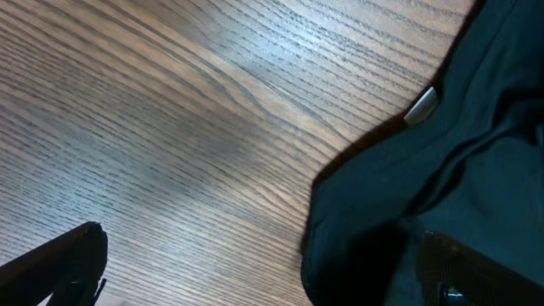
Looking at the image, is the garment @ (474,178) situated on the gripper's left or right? right
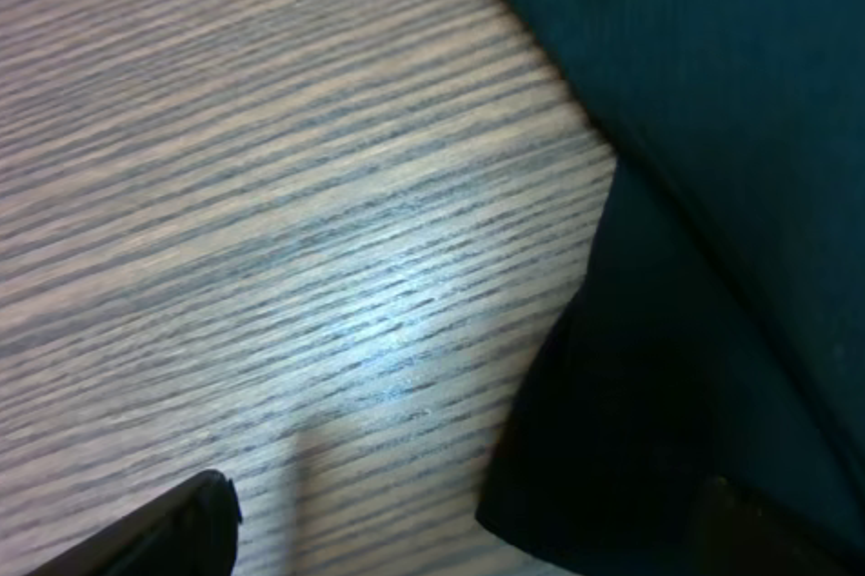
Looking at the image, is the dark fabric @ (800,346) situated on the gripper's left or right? right
